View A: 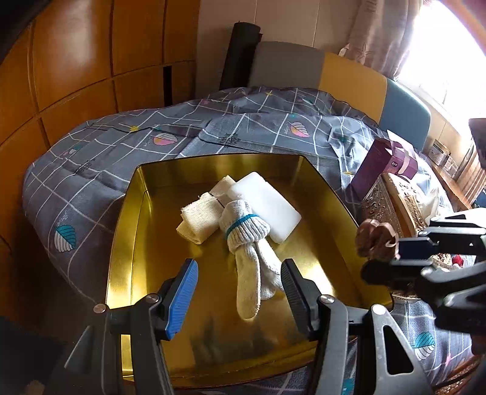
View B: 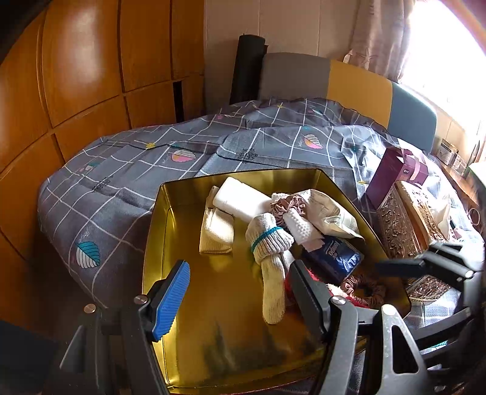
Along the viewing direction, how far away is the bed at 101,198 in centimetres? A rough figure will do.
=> 33 cm
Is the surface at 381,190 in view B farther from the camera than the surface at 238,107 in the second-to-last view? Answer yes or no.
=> no
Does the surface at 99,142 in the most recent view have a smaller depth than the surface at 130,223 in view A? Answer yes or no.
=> no
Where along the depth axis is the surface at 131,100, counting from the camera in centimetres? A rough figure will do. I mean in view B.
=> 68 cm
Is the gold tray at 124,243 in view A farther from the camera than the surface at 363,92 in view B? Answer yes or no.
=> no
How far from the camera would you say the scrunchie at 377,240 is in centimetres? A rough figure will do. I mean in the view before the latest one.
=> 10 cm
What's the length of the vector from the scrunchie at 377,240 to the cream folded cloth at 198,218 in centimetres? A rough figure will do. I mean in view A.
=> 18 cm
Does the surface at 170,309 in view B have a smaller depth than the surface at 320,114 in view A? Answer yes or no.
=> yes
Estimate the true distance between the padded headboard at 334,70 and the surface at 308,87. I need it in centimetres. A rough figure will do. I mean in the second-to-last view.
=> 19 cm
